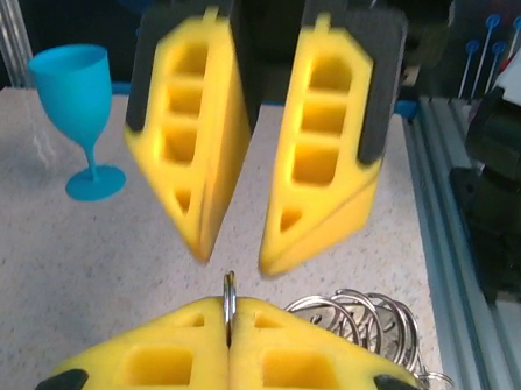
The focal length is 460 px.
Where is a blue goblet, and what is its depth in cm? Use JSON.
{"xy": [85, 110], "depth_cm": 48.3}
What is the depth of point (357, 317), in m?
0.374
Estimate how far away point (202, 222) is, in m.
0.116
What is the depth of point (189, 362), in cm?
7.1
